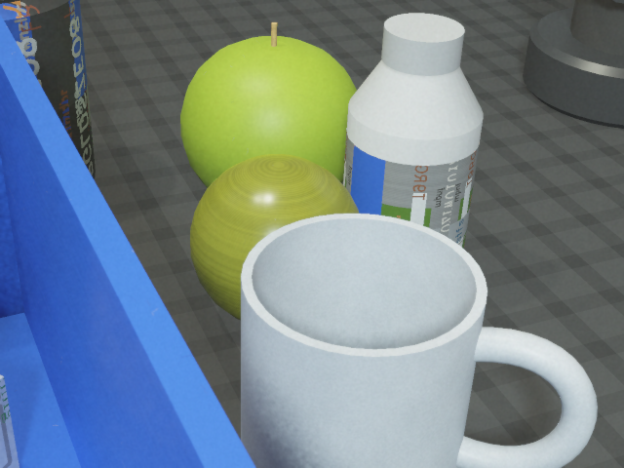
Let me know the depth of the bottle located at 415,129. No need to be exact.

360 mm

Could you estimate how far the mug located at 382,390 is from the camera? No need to be exact.

260 mm

I'd like the distance from the camera to pixel 598,370. No need to be exact.

370 mm

Work out how far pixel 437,223 is from the camera's viewpoint. No need to be exact.

382 mm

please estimate depth for pixel 436,166
No need to be exact.

367 mm

What's the camera's distance to pixel 406,3? No need to be exact.

709 mm

Tell me the distance from the viewpoint to pixel 438,271. No need to be exact.

307 mm

